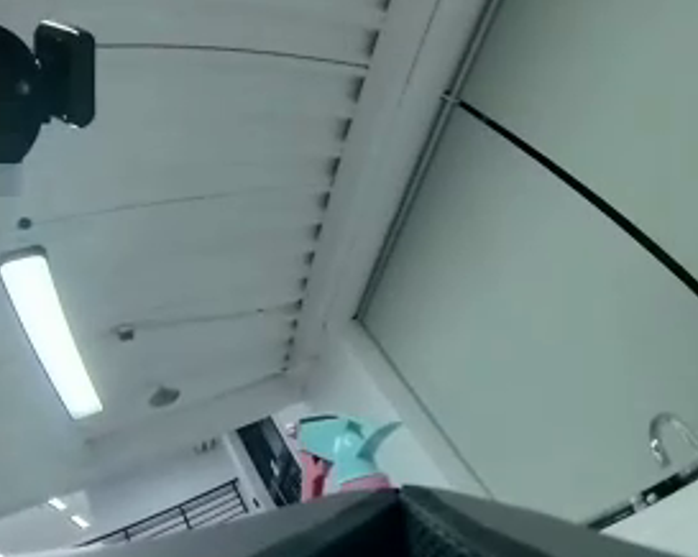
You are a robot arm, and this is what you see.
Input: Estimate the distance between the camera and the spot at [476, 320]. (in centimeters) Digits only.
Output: 211
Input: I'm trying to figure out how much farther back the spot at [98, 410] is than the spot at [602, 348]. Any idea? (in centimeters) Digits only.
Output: 54
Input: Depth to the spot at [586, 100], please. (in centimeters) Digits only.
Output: 136
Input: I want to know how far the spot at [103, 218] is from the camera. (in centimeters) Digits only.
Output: 174
